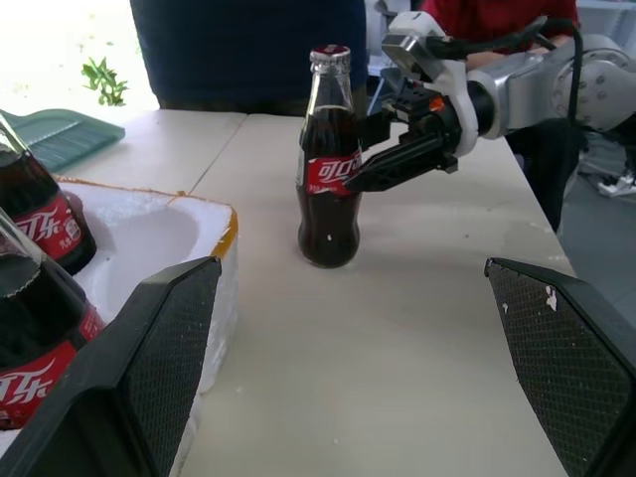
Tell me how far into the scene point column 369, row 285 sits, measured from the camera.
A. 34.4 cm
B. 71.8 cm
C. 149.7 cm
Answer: A
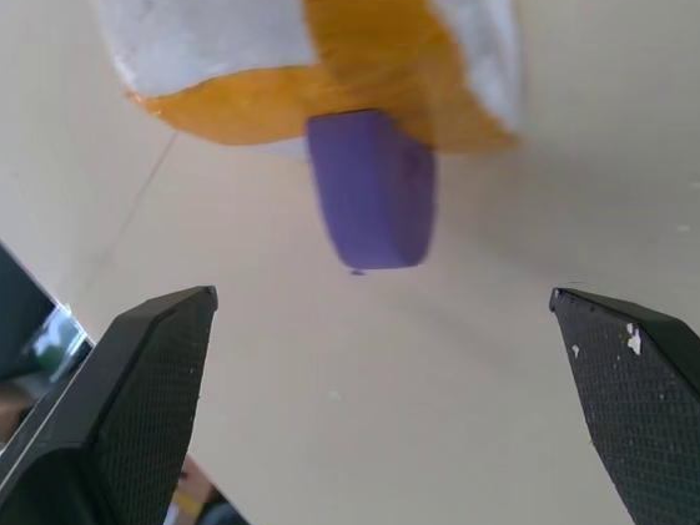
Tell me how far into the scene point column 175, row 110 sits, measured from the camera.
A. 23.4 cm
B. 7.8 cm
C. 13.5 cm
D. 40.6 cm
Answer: C
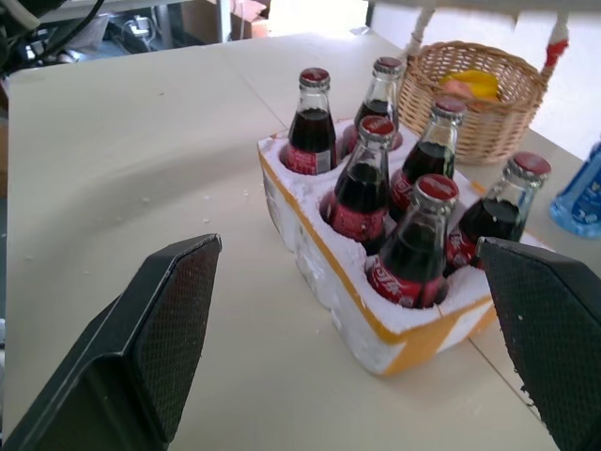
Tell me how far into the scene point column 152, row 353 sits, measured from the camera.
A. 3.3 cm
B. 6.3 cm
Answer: B
